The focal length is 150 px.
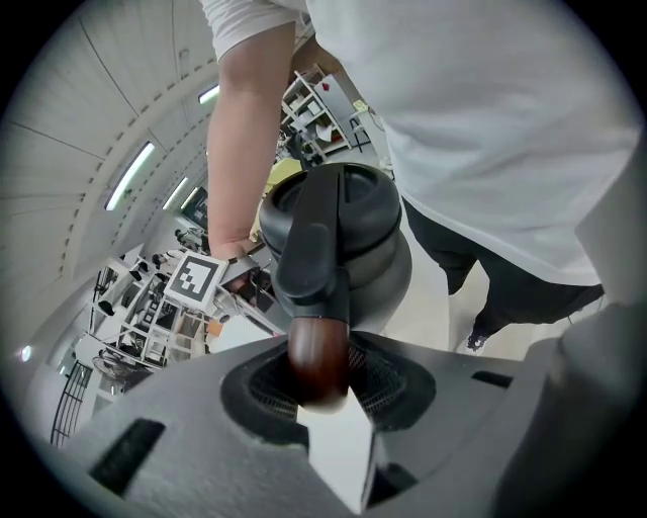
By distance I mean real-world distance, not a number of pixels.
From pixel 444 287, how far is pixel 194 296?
1.106 feet

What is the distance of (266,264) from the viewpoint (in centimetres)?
21.7

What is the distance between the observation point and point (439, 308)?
7.43 inches

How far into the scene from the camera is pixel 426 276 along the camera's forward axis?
0.23 metres

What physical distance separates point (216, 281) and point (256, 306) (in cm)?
5.5

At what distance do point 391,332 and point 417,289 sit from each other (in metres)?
0.08

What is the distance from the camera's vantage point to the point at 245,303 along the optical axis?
0.17 m

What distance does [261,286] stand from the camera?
192mm

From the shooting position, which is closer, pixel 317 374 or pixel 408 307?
pixel 317 374

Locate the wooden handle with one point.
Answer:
(319, 350)

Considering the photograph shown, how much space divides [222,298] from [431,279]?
0.989 ft

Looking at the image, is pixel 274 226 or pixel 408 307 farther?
pixel 408 307

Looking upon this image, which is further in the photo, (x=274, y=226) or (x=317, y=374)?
(x=274, y=226)

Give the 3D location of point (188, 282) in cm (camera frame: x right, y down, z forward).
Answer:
(-15.7, 3.0, 14.3)

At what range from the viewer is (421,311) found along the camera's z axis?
0.667 feet

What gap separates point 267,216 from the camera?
0.327ft

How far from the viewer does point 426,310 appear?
19.9cm

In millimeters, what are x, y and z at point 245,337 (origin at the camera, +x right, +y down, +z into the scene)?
(-243, 249, 414)
